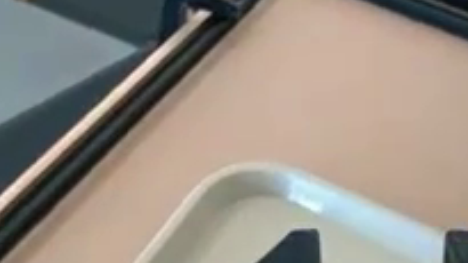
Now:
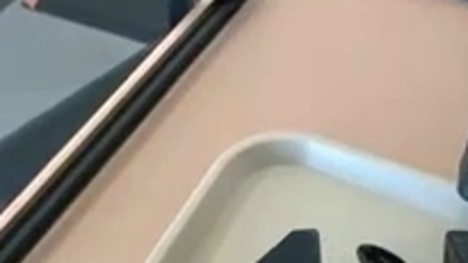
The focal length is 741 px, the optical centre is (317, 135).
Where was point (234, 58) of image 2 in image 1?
[223, 79]
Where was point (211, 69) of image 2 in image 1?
[199, 89]
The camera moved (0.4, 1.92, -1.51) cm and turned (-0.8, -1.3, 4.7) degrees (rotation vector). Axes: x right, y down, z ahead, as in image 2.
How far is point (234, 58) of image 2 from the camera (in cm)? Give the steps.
In image 1: (223, 79)
Lens distortion: small
Without the rotation = (223, 79) rotated by (0.8, 1.3, -4.7) degrees = (235, 76)
Disparity in y = 76 - 58 = 18 px
Pixels from centre = 76 - 135 = -59 px
Depth = (focal length × move down - pixels from centre × move ahead) / disparity = (741 × 1.92 - (-59) × (-1.51)) / 18 = (1422.72 - 89.09) / 18 = 1333.63 / 18 = 74.1 cm
